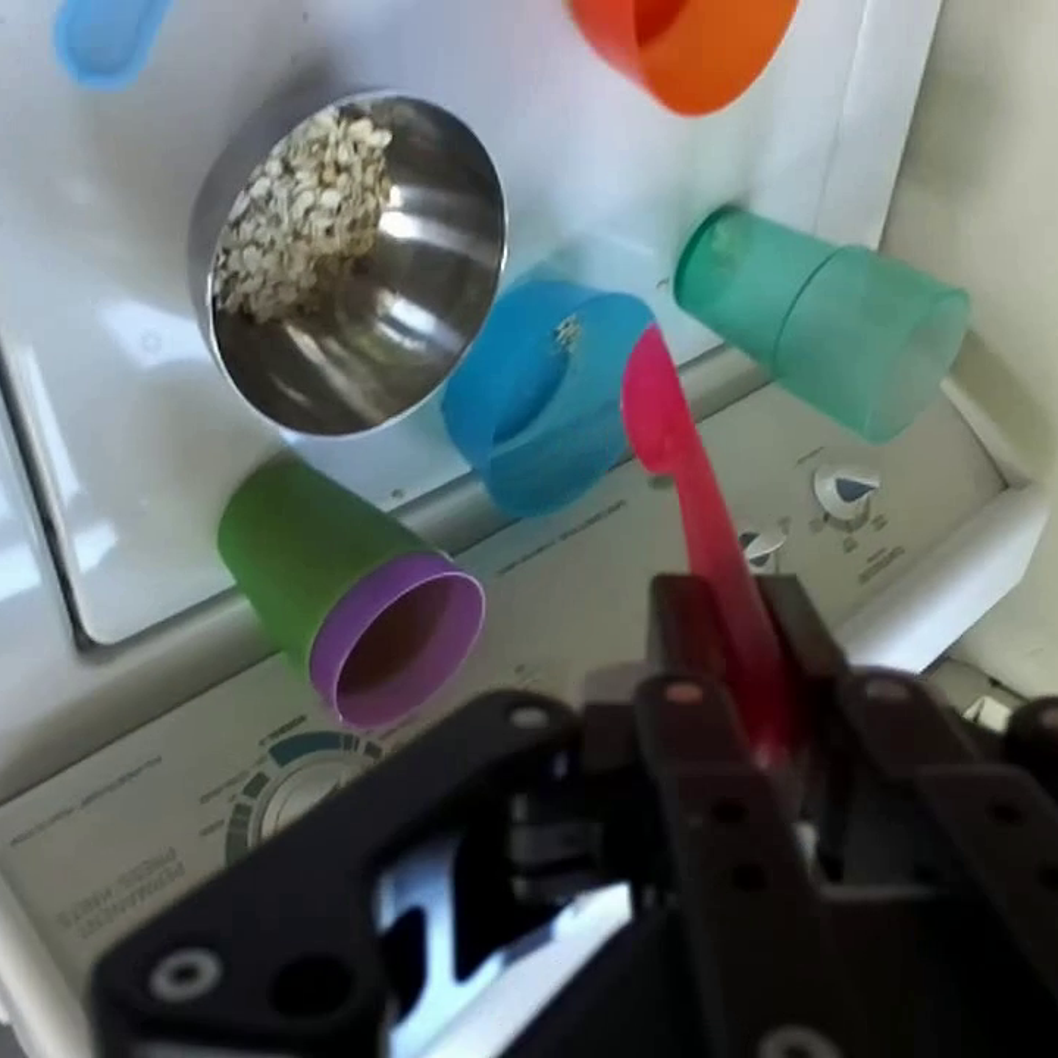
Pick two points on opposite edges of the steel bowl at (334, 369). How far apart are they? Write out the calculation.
Physical size ≈ 11.9 cm
Endpoints: (347, 94), (347, 435)
Size in pixels = 435 - 94 = 341 px
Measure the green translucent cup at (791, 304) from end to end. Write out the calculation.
Physical size ≈ 15.2 cm
Endpoints: (683, 250), (940, 378)
Size in pixels = √((940 - 683)² + (378 - 250)²) = 287 px
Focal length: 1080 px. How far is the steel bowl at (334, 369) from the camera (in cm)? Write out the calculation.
Depth = focal length · physical size / size in pixels = 1080 · 11.9 / 341 = 37.7 cm
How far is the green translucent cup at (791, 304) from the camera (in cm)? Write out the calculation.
Depth = focal length · physical size / size in pixels = 1080 · 15.2 / 287 = 57.2 cm
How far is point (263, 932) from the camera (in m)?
0.088
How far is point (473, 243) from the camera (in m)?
0.406
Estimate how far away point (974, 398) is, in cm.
75.1
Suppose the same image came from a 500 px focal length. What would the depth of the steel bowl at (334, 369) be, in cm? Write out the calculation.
Depth = focal length · physical size / size in pixels = 500 · 11.9 / 341 = 17.4 cm
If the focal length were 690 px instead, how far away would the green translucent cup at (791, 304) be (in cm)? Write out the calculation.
Depth = focal length · physical size / size in pixels = 690 · 15.2 / 287 = 36.5 cm
